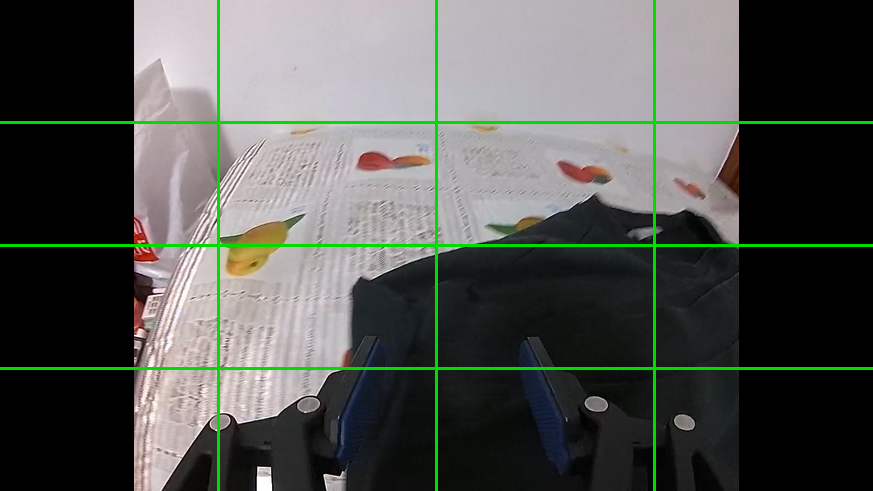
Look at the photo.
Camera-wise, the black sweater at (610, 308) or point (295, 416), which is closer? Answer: Point (295, 416) is closer.
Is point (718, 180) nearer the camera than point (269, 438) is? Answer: no
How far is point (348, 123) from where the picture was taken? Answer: 38.9 cm from the camera.
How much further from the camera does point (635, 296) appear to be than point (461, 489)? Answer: About 8.4 cm further away.
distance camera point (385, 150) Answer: Roughly 34.2 cm from the viewpoint.
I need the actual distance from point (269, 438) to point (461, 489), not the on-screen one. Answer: Somewhere around 9.6 cm.
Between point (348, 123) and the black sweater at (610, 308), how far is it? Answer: roughly 36.9 cm
